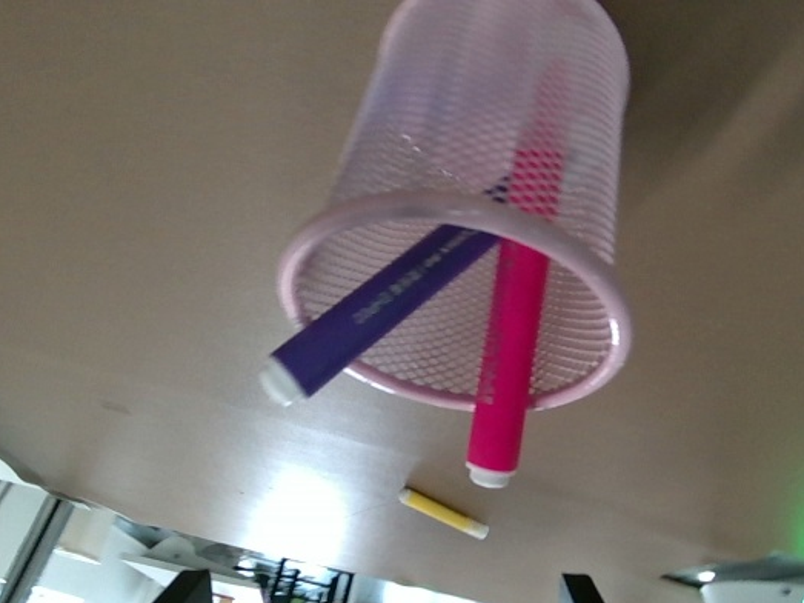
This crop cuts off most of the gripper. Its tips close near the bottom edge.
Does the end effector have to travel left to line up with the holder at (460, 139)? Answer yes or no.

no

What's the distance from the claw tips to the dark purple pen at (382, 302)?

It measures 7.9 cm.

